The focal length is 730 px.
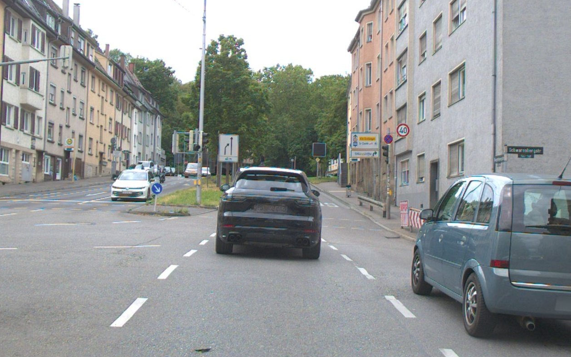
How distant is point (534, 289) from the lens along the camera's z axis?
6519 millimetres

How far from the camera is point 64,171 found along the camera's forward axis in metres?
63.3

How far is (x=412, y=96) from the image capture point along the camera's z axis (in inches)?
1431

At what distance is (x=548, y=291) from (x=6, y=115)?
157 ft

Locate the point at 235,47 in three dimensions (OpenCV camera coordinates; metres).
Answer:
(-3.35, -8.34, 48.68)

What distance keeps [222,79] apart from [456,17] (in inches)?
826

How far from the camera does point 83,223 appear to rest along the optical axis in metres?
20.9

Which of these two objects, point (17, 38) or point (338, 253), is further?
point (17, 38)

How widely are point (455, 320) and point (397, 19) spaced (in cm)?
3411

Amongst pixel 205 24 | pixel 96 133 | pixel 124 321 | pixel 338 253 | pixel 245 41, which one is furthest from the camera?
pixel 96 133

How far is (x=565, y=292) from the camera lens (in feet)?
21.2

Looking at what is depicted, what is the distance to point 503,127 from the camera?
22.3 metres

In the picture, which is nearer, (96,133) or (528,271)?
(528,271)

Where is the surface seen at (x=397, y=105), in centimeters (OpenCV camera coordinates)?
(610, -382, 3984)

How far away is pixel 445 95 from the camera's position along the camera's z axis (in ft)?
97.9

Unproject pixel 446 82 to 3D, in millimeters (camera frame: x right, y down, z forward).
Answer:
(6524, -3711, 29647)

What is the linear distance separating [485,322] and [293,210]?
598 cm

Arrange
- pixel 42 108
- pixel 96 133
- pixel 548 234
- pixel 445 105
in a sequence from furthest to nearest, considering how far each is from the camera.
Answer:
pixel 96 133
pixel 42 108
pixel 445 105
pixel 548 234

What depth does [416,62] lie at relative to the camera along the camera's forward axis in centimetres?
3585

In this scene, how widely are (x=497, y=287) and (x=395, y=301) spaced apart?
2445mm

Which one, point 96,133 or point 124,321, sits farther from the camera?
point 96,133

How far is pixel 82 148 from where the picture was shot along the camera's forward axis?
6990 centimetres

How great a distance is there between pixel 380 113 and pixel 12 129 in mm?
25159
